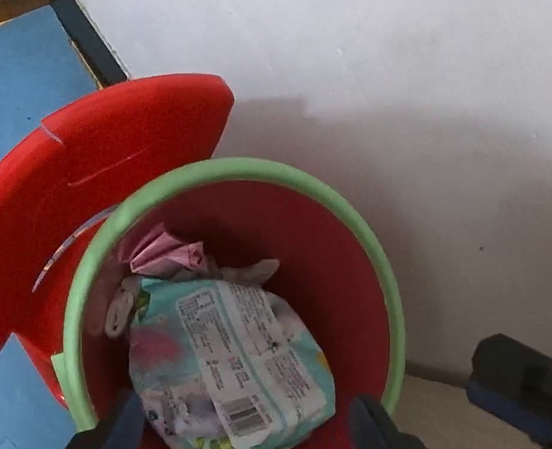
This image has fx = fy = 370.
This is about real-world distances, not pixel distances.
Operator: Between the spot at pixel (481, 252) and the spot at pixel (411, 94), how far is it?
Robot: approx. 5.4 in
Operator: Which is farther from the spot the photo was taken from, the spot at pixel (481, 252) or the spot at pixel (161, 106)?
Robot: the spot at pixel (481, 252)
Operator: Using depth, how far is the spot at pixel (254, 80) from the spot at pixel (228, 313)?
Robot: approx. 9.3 in
Operator: Please verify whether the lens is less than 4 in from the spot at pixel (362, 354). Answer yes or no.
Robot: no
Operator: How far off is the spot at pixel (411, 94) from whoever took this picture?
Robot: approx. 9.9 in
Operator: Who is nearer to the camera, the spot at pixel (228, 313) or the spot at pixel (254, 80)?
Robot: the spot at pixel (228, 313)
